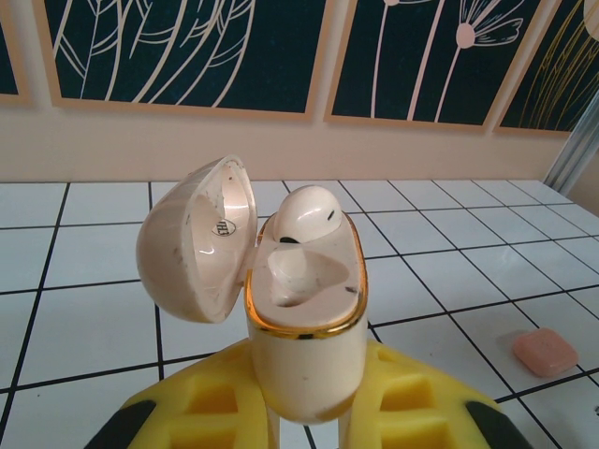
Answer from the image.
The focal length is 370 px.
the cream charging case near [314, 337] depth value (inches): 2.4
sensor-to-pixel [401, 55] distance (inches): 21.2
est. distance pixel [140, 116] to the cream charging case near [314, 337] (inches): 19.1
depth reading for pixel [41, 161] (inches): 18.2
